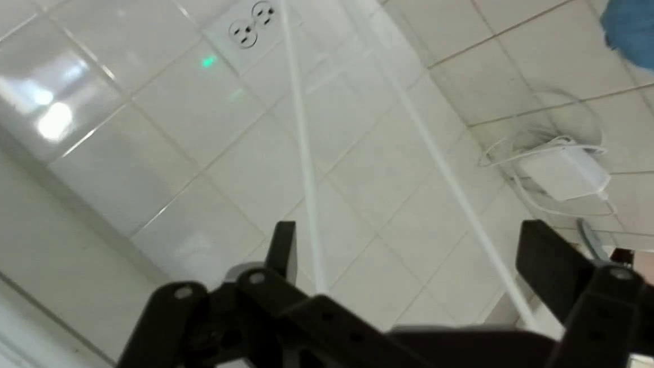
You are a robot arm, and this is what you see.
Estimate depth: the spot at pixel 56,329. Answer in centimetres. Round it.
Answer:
I'd say 18 cm.
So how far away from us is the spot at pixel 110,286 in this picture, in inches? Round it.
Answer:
Depth: 16 in.
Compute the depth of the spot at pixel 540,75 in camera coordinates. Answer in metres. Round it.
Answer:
Looks like 0.48 m.
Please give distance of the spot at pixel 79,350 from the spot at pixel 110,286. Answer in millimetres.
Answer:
257 mm
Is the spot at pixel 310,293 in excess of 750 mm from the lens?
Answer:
No.
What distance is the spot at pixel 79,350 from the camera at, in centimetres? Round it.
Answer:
About 18 cm from the camera.
